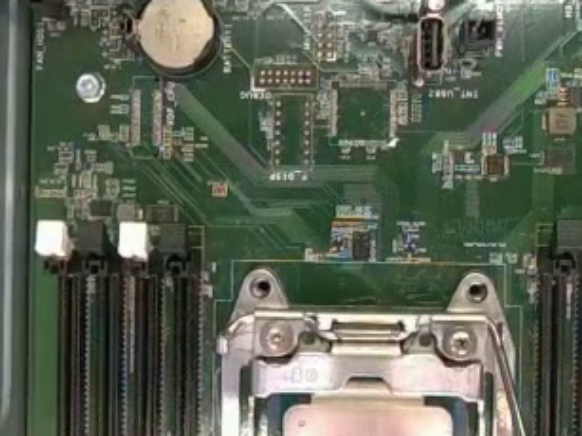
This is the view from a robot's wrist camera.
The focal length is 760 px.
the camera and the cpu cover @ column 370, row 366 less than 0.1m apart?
no
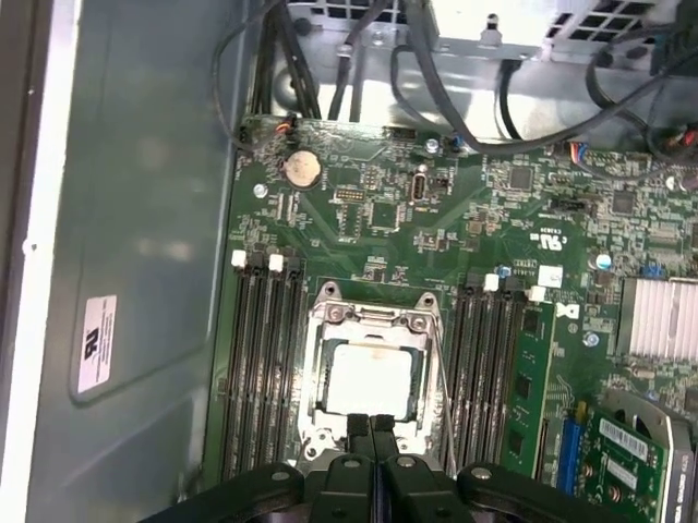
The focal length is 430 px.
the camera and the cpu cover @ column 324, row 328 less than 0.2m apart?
no
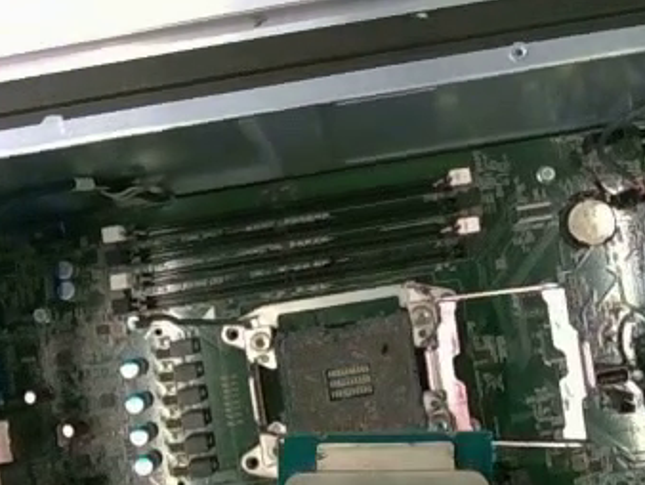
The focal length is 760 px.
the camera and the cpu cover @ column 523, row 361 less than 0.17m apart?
no
